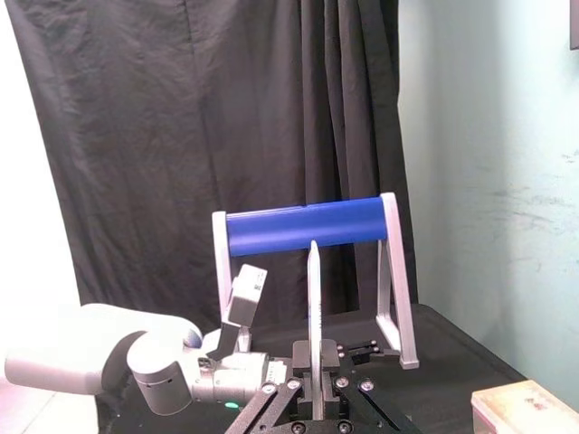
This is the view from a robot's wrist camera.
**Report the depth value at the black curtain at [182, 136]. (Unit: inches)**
50.4

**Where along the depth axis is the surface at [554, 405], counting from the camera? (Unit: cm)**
39.1

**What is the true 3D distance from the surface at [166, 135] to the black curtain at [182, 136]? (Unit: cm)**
6.2

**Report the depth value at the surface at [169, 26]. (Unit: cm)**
122.0

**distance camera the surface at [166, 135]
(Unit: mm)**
1292

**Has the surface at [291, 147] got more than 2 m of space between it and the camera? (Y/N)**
N.

